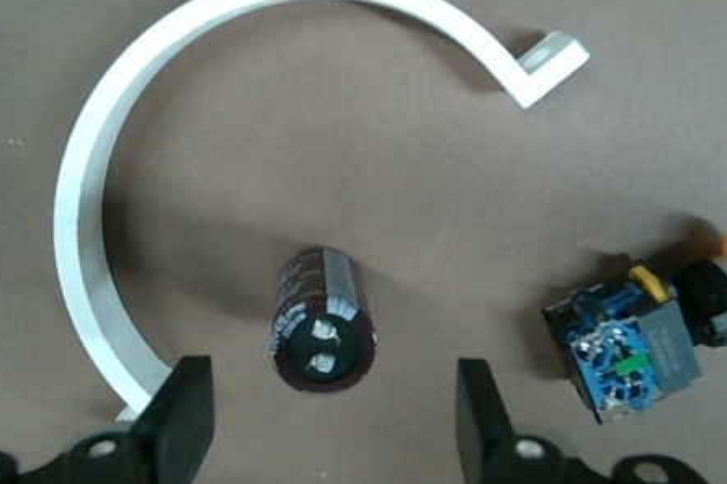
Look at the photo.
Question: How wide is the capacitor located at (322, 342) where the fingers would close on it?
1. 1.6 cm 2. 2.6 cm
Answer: 2

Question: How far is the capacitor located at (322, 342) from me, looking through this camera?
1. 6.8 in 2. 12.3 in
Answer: 1

